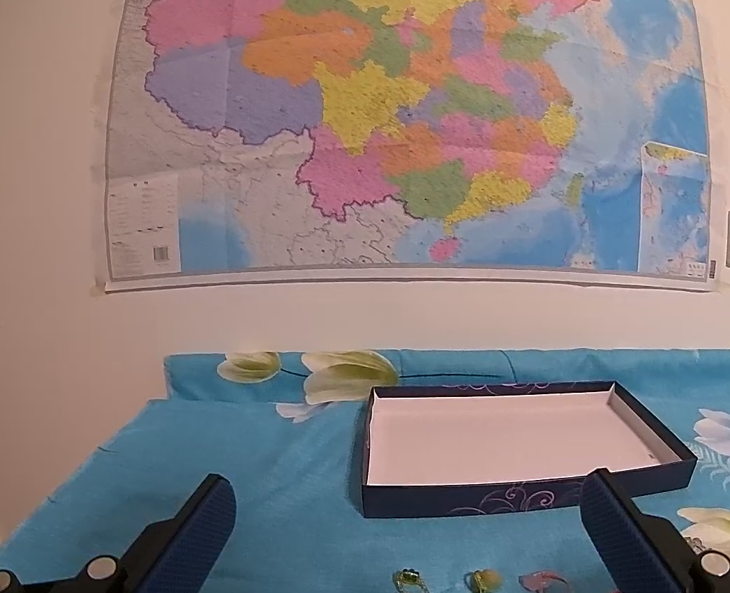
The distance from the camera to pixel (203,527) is 3 inches.
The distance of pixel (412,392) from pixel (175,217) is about 16 inches.
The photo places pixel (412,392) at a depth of 18 inches.
